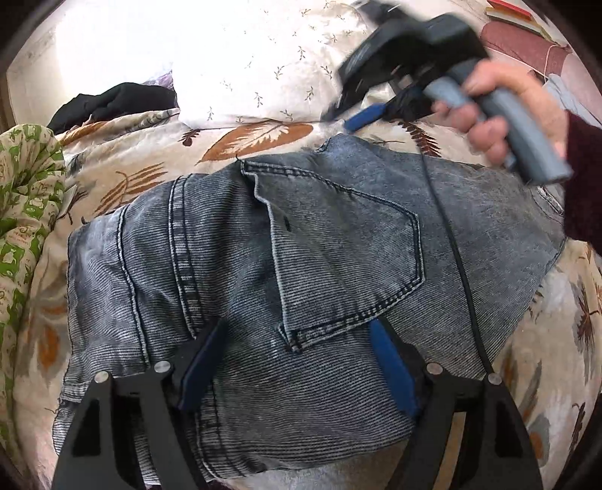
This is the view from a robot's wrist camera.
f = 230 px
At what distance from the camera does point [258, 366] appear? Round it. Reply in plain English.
Close to 9 centimetres.
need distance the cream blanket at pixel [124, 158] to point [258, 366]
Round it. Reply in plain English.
Roughly 35 centimetres.
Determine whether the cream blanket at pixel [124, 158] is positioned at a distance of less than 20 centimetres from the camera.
no
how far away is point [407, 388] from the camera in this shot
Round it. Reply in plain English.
Its depth is about 6 centimetres.
